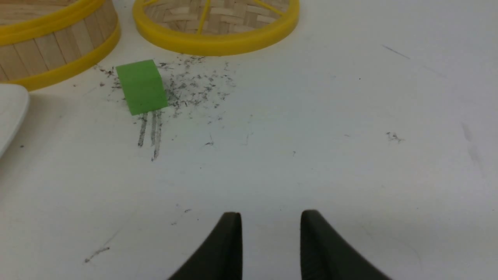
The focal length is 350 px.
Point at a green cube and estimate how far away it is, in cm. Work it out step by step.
Location: (139, 75)
Endpoints: (135, 62), (149, 111)
Size in pixels = sqrt((149 - 135)^2 + (111 - 62)^2) = 51 px
True size ≈ 4.7 cm
Depth = focal length * true size / size in pixels = 350 * 4.7 / 51 = 32.3 cm
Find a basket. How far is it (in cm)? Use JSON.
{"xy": [59, 33], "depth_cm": 34.8}
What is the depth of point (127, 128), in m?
0.320
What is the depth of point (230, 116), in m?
0.333
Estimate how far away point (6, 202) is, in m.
0.262
